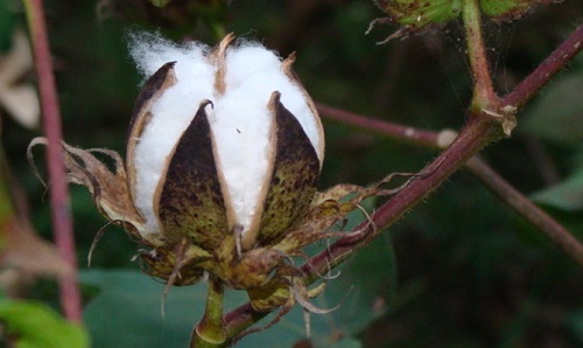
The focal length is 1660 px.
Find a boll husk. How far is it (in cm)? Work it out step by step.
Location: (218, 168)
Endpoints: (134, 39), (302, 301)
Span in pixels = √((302 − 134)² + (301 − 39)²) = 311 px
Physical span ≈ 5.9 cm
Distance = focal length × physical span / span in pixels = 1660 × 5.9 / 311 = 31.5 cm
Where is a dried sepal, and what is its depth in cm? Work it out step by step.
Location: (100, 183)
Endpoints: (35, 138), (159, 241)
Span in pixels = √((159 − 35)² + (241 − 138)²) = 161 px
Physical span ≈ 3.2 cm
Distance = focal length × physical span / span in pixels = 1660 × 3.2 / 161 = 33.0 cm
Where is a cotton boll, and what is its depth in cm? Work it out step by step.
Location: (224, 119)
Endpoints: (205, 47), (243, 234)
Span in pixels = √((243 − 205)² + (234 − 47)²) = 191 px
Physical span ≈ 3.6 cm
Distance = focal length × physical span / span in pixels = 1660 × 3.6 / 191 = 31.3 cm
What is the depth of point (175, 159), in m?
0.310
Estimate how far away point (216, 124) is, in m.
0.313
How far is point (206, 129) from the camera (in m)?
0.308
